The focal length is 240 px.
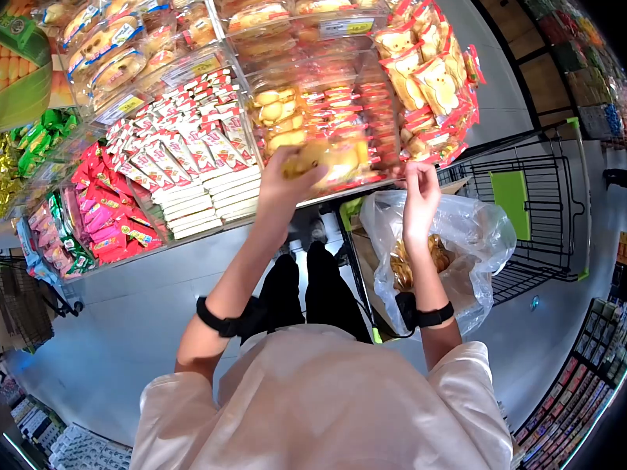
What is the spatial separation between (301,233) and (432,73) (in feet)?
3.748

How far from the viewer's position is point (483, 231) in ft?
1.616

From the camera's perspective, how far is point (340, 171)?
0.975 feet

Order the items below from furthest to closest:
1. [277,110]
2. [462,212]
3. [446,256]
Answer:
[446,256], [462,212], [277,110]

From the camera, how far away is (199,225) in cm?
43.3

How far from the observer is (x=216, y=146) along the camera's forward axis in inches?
12.29

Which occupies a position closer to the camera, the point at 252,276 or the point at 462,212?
the point at 252,276

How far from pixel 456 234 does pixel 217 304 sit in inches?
21.23

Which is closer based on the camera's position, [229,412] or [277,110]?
[229,412]

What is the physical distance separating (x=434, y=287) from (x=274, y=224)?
0.788ft

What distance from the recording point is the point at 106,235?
388 millimetres

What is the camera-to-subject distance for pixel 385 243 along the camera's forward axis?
0.490 meters

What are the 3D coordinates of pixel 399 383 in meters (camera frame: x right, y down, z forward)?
(0.096, 0.158, 0.213)

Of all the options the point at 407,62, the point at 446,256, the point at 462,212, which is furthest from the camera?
the point at 446,256

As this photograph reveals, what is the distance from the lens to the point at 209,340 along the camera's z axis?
274 millimetres

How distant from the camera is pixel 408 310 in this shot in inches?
14.44

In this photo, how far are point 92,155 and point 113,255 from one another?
24.8 centimetres

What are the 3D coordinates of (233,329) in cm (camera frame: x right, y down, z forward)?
(-10.7, 12.8, 29.7)

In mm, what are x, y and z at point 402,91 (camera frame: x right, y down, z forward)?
(121, -187, 261)

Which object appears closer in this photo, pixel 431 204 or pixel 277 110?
pixel 431 204

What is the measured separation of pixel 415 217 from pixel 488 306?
43.7 centimetres

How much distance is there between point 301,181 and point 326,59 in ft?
0.832

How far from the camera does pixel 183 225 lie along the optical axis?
1.405ft
